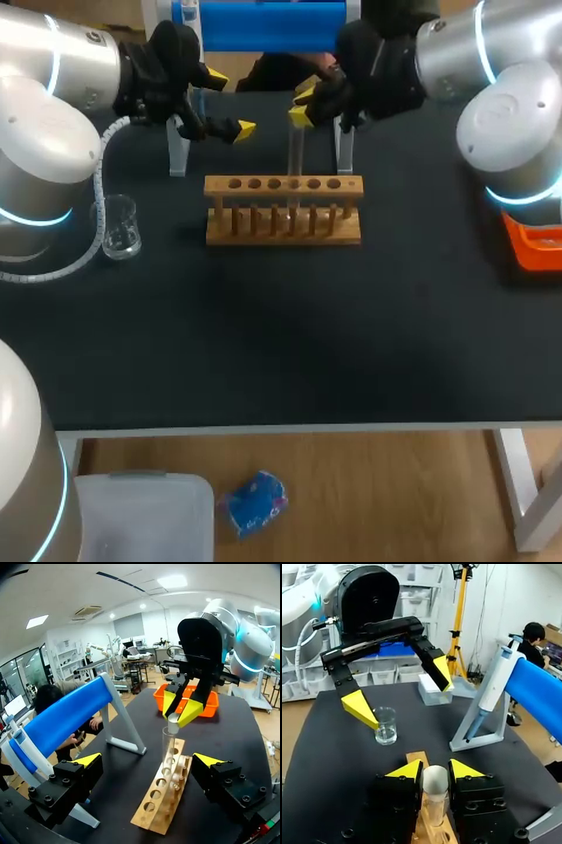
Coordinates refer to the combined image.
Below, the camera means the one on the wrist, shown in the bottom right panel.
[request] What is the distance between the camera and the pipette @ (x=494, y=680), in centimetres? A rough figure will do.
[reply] Estimated at 26 centimetres.
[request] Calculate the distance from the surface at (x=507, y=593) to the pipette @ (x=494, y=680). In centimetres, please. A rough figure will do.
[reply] I get 282 centimetres.
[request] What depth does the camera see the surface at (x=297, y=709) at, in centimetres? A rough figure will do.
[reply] I'd estimate 168 centimetres.
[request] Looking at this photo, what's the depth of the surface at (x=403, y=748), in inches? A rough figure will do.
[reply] 16 inches or so.
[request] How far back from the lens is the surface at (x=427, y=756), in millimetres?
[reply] It's roughly 393 millimetres from the lens.
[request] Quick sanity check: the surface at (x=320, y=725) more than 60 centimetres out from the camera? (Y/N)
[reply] N
